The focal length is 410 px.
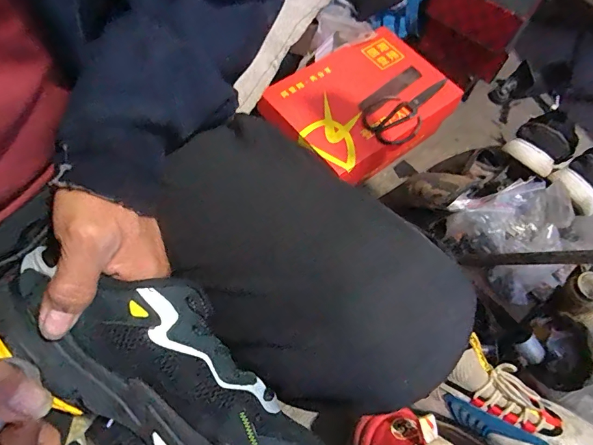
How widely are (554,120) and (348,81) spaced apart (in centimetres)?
32.8

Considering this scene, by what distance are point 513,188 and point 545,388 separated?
27.7 centimetres

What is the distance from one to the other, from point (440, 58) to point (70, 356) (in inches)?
30.41

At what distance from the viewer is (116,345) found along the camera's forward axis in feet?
0.842

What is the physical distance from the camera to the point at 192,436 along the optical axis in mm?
266

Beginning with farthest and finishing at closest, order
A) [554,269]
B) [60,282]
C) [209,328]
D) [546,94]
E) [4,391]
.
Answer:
[546,94], [554,269], [209,328], [60,282], [4,391]

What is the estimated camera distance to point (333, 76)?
0.712m

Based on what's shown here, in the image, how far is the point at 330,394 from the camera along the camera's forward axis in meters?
0.273

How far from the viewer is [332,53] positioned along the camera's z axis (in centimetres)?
73.5

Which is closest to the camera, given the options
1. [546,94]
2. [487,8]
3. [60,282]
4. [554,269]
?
[60,282]

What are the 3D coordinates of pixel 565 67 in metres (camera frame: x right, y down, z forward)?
(0.564, -0.325, 0.861)

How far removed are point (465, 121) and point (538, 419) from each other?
57.9cm

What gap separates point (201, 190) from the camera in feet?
0.948

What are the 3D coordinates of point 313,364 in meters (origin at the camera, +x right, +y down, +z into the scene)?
(0.011, 0.091, 0.263)

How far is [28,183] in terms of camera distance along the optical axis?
273mm

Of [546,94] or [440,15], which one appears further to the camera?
[546,94]

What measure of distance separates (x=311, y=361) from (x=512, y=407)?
1.093 feet

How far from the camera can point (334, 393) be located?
271 millimetres

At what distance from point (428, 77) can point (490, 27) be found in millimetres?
119

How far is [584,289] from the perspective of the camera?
59.7cm

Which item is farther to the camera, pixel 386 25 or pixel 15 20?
pixel 386 25

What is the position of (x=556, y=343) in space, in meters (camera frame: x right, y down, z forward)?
(0.348, 0.162, 0.551)

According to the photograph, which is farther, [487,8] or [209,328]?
[487,8]
